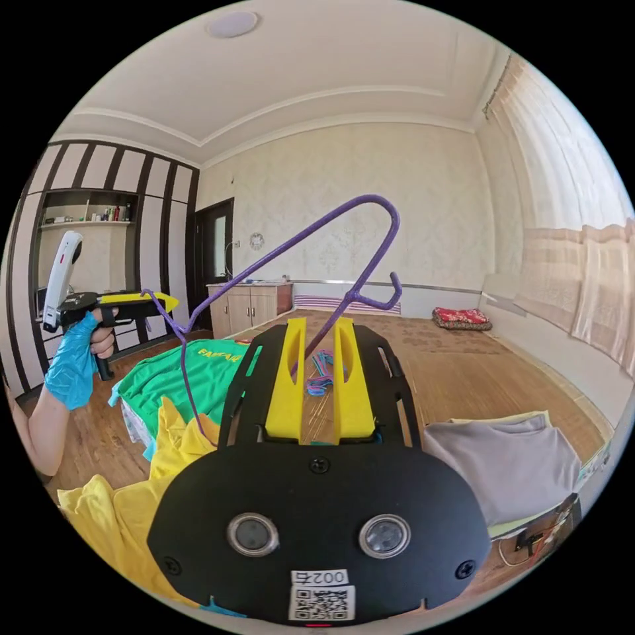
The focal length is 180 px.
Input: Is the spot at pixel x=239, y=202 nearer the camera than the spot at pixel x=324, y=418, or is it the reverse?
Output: The spot at pixel x=324, y=418
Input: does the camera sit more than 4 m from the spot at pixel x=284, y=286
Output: Nope
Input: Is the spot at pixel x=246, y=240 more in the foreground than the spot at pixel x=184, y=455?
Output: Nope
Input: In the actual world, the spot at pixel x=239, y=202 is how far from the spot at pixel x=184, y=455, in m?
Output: 4.00 m
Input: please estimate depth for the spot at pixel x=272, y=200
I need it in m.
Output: 2.82 m
